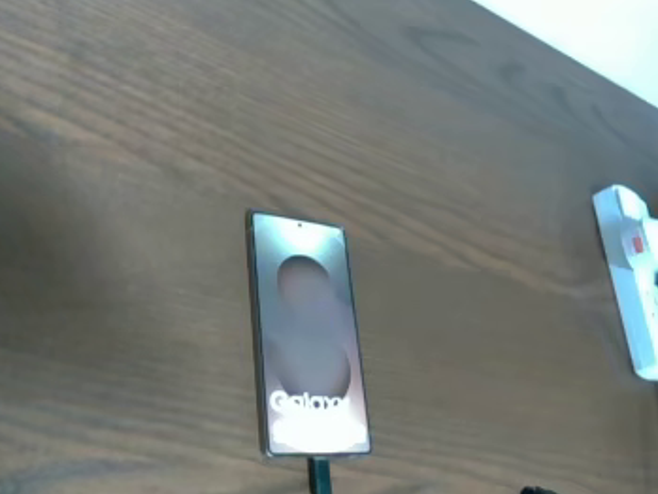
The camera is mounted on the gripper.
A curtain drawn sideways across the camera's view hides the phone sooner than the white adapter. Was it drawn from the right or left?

left

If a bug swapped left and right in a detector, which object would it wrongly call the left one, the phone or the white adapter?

the white adapter

